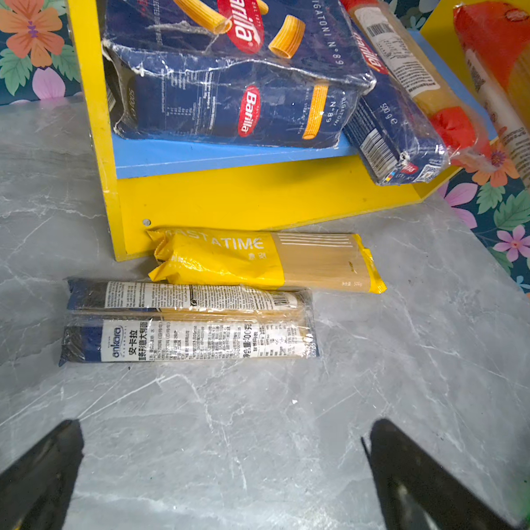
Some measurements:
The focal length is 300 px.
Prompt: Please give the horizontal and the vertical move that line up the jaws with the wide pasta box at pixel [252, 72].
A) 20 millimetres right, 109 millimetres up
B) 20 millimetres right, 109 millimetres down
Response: A

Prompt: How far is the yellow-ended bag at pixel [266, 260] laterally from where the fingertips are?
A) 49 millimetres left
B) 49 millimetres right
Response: B

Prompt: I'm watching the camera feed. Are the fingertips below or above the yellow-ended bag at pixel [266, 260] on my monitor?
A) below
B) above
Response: A

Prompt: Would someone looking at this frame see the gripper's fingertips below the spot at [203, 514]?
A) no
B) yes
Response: A

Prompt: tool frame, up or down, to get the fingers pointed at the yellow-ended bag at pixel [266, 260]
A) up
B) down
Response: B

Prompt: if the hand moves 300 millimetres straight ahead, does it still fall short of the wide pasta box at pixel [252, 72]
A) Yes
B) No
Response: B

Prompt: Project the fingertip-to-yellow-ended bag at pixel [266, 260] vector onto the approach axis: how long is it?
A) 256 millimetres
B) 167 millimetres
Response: A

